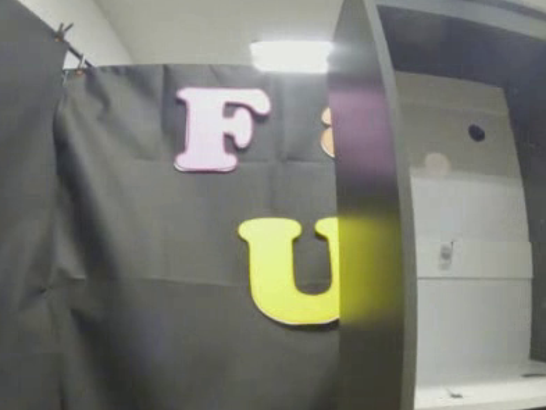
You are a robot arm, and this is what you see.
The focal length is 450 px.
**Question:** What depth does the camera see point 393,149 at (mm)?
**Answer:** Approx. 482 millimeters.

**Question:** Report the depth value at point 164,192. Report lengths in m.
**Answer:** Approx. 1.201 meters.

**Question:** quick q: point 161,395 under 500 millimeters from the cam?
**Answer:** No.

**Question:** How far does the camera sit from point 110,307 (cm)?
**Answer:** Approx. 102.0 centimeters.

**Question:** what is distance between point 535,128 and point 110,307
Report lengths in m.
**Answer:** Approx. 1.062 meters.

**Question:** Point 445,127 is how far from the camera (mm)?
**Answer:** Approx. 818 millimeters.

